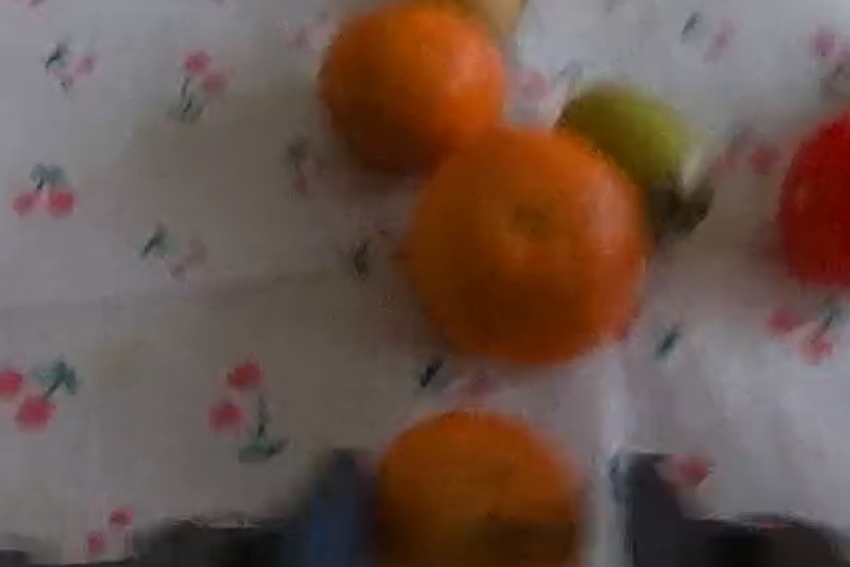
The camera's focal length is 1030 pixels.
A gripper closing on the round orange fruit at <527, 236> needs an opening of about 4.2 centimeters.
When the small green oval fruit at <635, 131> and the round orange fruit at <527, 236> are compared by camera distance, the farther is the small green oval fruit.
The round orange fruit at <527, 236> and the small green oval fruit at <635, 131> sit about 4.3 centimeters from each other.
